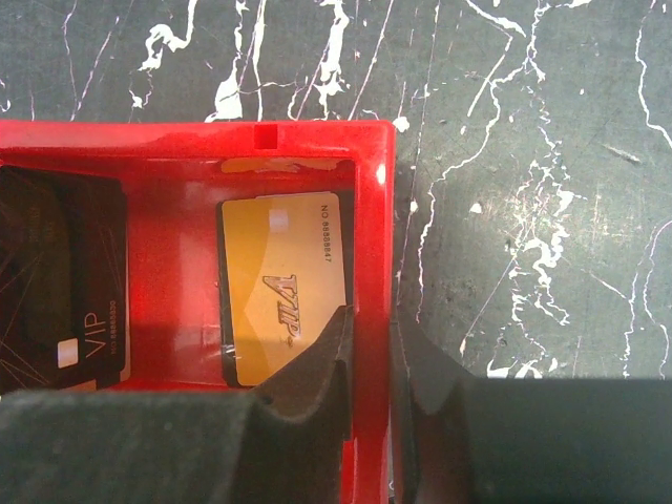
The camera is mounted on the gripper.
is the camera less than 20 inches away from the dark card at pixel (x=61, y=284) yep
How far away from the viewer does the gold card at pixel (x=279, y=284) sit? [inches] The camera is 8.1 inches from the gold card at pixel (x=279, y=284).
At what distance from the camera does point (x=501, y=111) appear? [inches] 7.3 inches or so.
